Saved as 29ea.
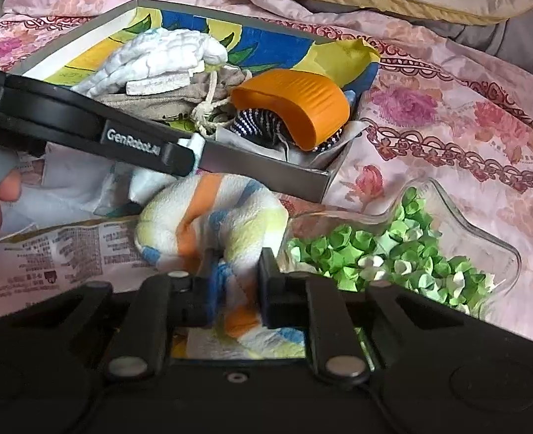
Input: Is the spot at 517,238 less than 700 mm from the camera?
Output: Yes.
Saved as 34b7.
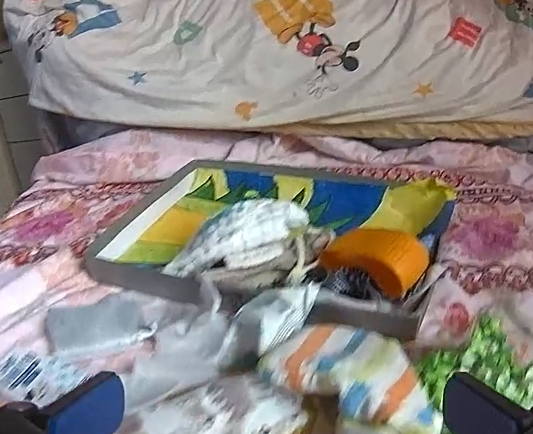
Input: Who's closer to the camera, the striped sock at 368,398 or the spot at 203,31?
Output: The striped sock at 368,398 is closer.
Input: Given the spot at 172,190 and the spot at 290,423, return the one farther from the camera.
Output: It would be the spot at 172,190.
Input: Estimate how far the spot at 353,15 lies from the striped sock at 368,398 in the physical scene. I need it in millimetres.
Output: About 568 mm apart.
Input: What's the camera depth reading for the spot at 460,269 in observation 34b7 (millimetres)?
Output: Approximately 563 mm.
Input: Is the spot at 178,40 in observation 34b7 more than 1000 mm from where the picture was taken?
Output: No.
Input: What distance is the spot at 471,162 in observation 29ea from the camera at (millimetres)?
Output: I'd estimate 389 mm.
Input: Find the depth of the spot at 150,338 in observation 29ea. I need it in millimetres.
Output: I'd estimate 67 mm.
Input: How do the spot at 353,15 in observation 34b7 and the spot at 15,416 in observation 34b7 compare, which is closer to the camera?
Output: The spot at 15,416 in observation 34b7 is closest.
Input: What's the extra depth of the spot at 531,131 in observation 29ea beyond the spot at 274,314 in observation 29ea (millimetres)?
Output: The spot at 531,131 in observation 29ea is 316 mm farther back.
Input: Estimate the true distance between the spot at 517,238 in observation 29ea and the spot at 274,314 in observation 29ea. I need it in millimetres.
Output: Best guess: 347 mm.
